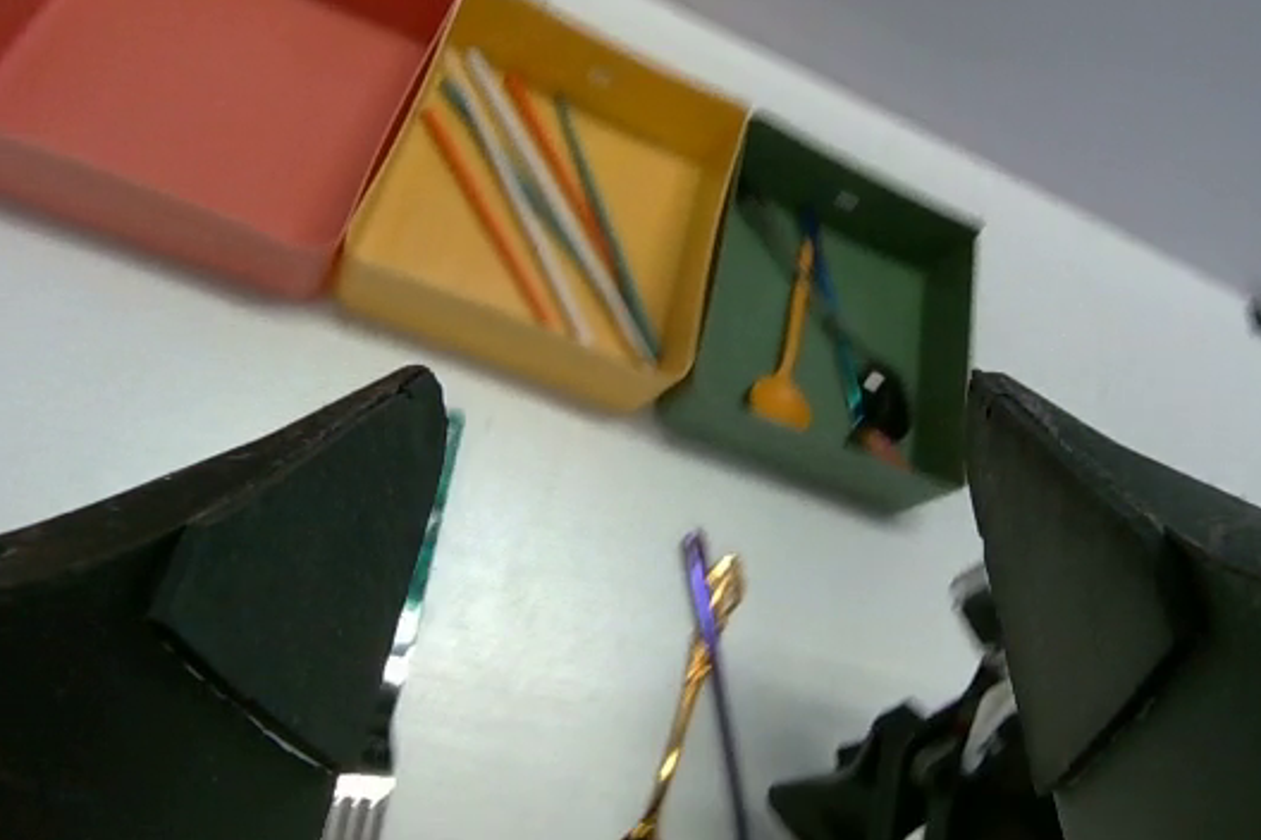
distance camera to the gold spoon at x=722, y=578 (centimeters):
50.7
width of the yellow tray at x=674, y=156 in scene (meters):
0.197
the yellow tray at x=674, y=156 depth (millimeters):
626
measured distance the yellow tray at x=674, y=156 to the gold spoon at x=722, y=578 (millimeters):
274
